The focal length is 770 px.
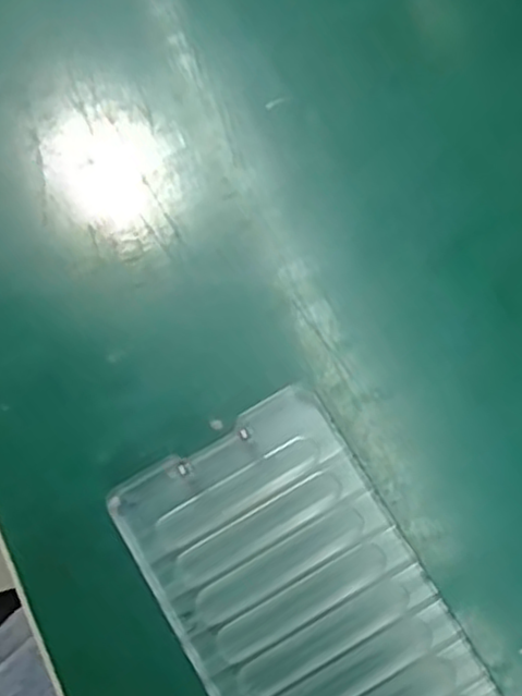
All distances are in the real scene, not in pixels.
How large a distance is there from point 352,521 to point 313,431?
29mm

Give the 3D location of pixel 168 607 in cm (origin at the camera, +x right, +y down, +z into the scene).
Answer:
(-2.6, 7.3, 21.1)

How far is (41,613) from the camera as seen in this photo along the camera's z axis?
0.221 metres

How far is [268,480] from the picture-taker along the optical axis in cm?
21.9

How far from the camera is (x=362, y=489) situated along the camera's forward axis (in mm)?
214

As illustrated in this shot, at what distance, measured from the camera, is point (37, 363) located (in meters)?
0.252

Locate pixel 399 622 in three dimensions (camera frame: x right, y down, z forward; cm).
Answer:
(3.8, 7.5, 19.7)

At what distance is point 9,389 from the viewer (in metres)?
0.251

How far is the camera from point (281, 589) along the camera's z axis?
0.678 feet

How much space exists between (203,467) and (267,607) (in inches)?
1.77

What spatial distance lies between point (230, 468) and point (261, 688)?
0.063 metres

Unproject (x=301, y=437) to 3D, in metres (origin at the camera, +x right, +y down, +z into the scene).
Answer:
(0.012, 0.027, 0.223)

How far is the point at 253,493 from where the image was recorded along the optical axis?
218 mm

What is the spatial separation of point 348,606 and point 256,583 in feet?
0.087

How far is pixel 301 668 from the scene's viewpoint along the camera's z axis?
19.8 centimetres

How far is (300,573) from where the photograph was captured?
0.208 metres

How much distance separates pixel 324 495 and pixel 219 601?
0.042 meters
